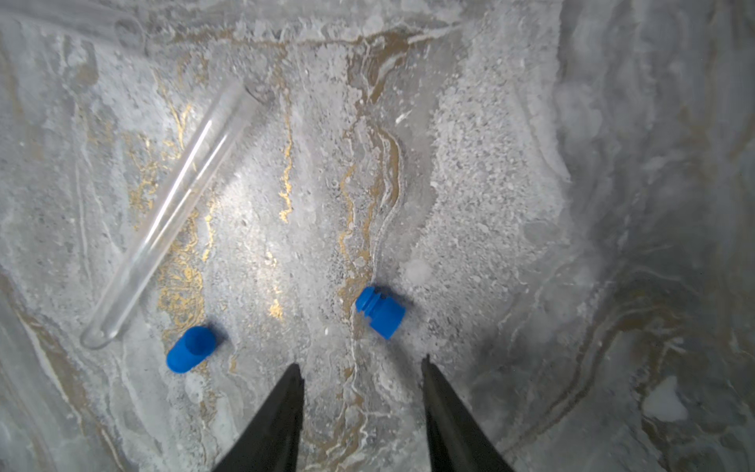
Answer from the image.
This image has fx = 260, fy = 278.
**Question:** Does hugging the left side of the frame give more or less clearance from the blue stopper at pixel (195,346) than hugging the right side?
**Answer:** Less

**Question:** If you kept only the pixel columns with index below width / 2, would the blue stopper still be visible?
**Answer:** Yes

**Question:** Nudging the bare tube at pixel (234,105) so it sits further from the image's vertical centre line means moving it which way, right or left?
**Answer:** Left

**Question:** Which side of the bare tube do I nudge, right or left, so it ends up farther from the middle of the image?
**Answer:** Right

